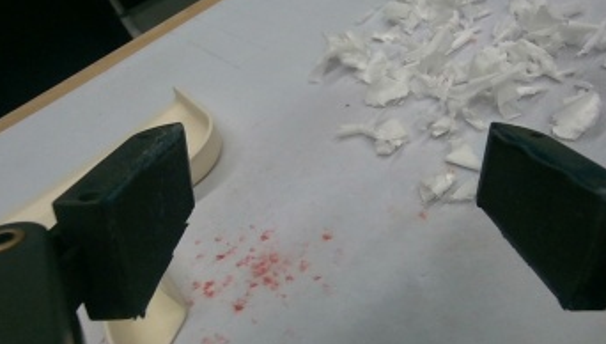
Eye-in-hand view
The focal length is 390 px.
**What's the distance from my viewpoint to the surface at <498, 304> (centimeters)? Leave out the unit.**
14.1

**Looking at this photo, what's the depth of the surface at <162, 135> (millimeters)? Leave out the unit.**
97

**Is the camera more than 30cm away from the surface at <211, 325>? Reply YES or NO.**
NO.

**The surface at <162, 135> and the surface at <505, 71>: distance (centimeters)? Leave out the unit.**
17.6

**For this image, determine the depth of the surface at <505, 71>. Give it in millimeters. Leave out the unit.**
194

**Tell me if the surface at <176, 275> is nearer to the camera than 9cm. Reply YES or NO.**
NO.

